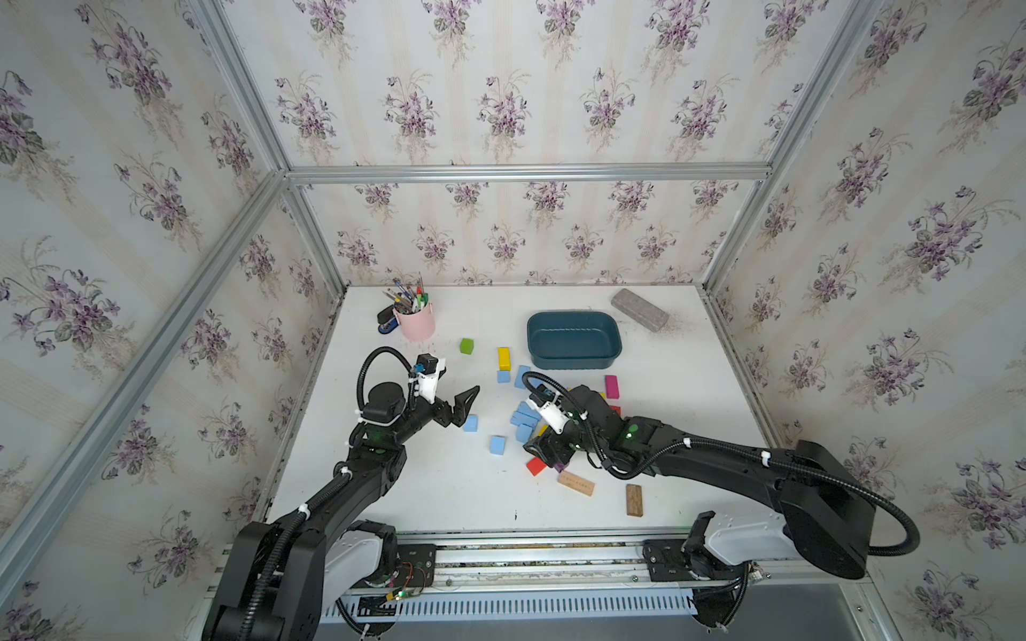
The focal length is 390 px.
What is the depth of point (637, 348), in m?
1.092
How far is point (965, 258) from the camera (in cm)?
59.3
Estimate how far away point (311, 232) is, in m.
1.056
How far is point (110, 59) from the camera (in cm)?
56.1
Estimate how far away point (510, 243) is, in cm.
116.2
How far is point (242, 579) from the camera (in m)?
0.405
